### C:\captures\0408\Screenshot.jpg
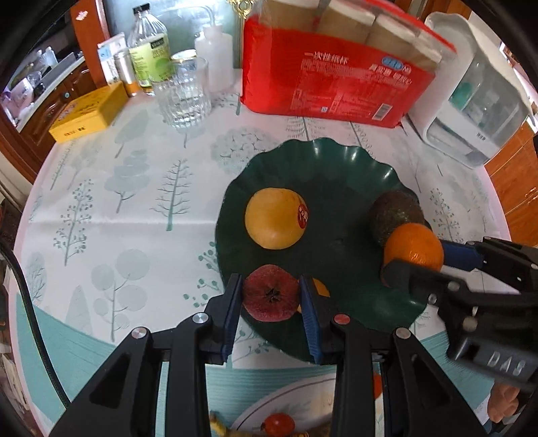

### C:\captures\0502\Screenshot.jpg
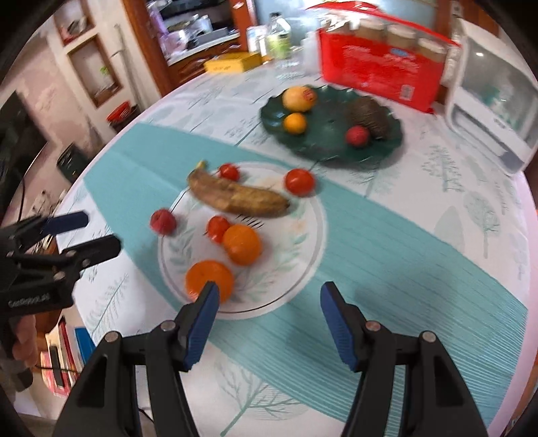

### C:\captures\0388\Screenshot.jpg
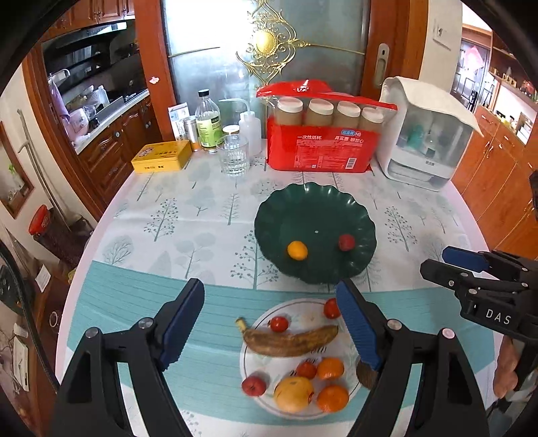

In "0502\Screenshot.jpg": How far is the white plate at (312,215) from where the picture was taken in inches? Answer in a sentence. Its depth is about 9.0 inches.
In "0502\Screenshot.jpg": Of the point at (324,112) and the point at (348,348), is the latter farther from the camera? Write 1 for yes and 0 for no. 0
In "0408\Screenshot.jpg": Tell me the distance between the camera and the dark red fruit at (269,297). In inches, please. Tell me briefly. Estimated at 4.1 inches.
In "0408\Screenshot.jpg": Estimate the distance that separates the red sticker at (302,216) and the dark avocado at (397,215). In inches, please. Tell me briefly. roughly 3.6 inches
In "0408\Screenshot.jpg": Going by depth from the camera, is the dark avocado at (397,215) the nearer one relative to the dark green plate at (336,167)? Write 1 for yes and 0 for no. 1
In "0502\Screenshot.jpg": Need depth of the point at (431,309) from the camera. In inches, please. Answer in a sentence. It's 6.2 inches away.
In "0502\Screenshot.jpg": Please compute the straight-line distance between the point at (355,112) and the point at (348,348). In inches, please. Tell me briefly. About 12.1 inches.
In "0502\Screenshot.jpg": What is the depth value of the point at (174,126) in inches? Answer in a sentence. The depth is 14.8 inches.
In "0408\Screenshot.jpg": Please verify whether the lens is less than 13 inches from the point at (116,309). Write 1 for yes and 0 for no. 1
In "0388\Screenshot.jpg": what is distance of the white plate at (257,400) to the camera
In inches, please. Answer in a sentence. I'd estimate 8.9 inches.
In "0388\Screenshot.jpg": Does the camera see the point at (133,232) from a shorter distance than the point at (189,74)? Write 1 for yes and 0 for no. 1
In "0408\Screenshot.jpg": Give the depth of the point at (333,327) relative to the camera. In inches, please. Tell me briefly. Looks like 2.9 inches.
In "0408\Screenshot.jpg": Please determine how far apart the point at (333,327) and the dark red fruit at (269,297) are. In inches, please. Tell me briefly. 1.6 inches
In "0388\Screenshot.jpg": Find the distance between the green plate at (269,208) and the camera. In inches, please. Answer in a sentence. I'd say 16.7 inches.
